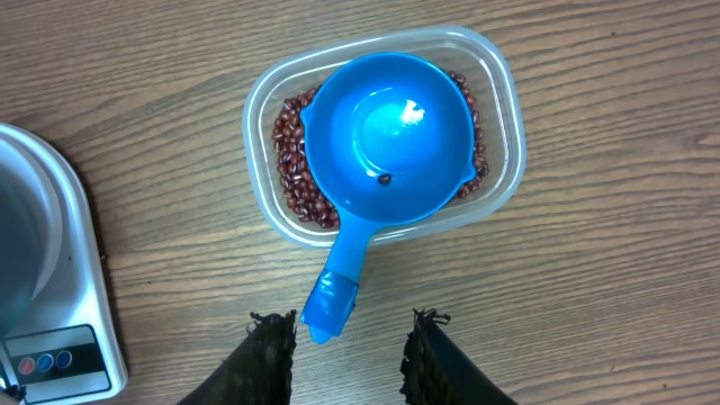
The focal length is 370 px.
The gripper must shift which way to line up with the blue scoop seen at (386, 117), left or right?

Right.

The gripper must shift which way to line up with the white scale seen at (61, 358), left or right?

Left.

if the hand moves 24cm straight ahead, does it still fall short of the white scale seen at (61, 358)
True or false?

False.

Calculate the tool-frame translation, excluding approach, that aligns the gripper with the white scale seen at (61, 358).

Left by 0.222m; down by 0.149m.

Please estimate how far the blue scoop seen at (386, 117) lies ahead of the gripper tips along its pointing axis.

0.147m.

